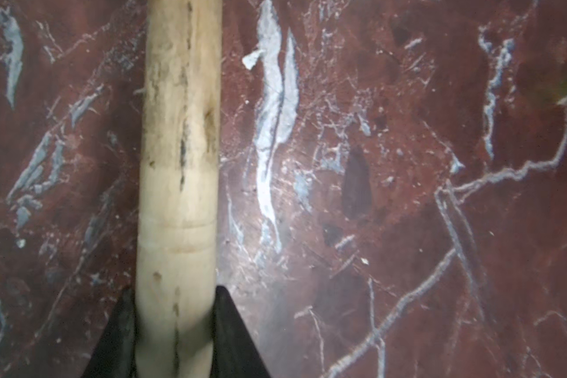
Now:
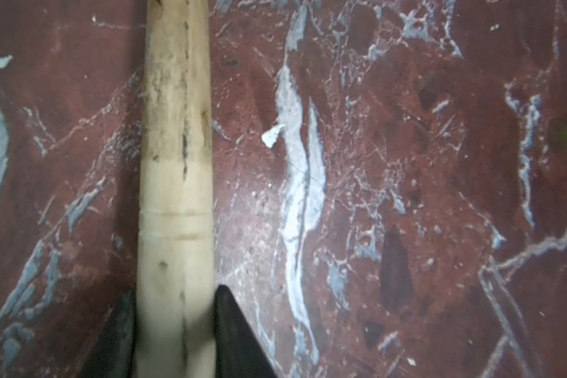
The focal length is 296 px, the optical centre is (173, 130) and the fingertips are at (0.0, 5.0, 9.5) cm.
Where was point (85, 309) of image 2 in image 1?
[84, 189]
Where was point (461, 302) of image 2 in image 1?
[415, 216]
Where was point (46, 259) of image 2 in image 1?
[53, 147]
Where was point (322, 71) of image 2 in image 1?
[302, 4]
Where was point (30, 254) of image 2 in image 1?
[39, 142]
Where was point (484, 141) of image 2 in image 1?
[453, 78]
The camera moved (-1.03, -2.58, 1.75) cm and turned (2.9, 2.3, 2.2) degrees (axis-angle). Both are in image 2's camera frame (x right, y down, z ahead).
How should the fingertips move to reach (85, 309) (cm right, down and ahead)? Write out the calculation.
Same point in image 1: (84, 189)
Lens distortion: small
With the camera's turn undone = (84, 189) rotated by (-2.9, -2.3, -2.2) degrees = (72, 209)
Shift in y = 209 - 309 = -100 px
Pixels from centre = 209 - 130 = 79 px
Depth = (focal length · move down - pixels from centre · move ahead) / shift = (296 · (-2.58) - 79 · 1.75) / (-100) = (-763.68 - 138.25) / (-100) = -901.93 / (-100) = 9.0 cm
Right of the camera ≈ -2.7 cm
Down from the camera ≈ 5.1 cm
From the fingertips = (right, down, depth) - fingertips = (-2.7, 5.1, 9.0) - (0.0, 5.0, 9.5) = (-2.7, 0.1, -0.5) cm
Between the fingers? maybe
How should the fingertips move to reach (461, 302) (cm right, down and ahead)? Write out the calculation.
Same point in image 1: (415, 216)
Lens distortion: small
With the camera's turn undone = (415, 216) rotated by (-2.9, -2.3, -2.2) degrees = (403, 220)
Shift in y = 220 - 302 = -82 px
Pixels from centre = 220 - 130 = 90 px
Depth = (focal length · move down - pixels from centre · move ahead) / shift = (296 · (-2.58) - 90 · 1.75) / (-82) = (-763.68 - 157.5) / (-82) = -921.18 / (-82) = 11.2 cm
Right of the camera ≈ 10.9 cm
Down from the camera ≈ 6.1 cm
From the fingertips = (right, down, depth) - fingertips = (10.9, 6.1, 11.2) - (0.0, 5.0, 9.5) = (10.9, 1.1, 1.7) cm
Between the fingers? no
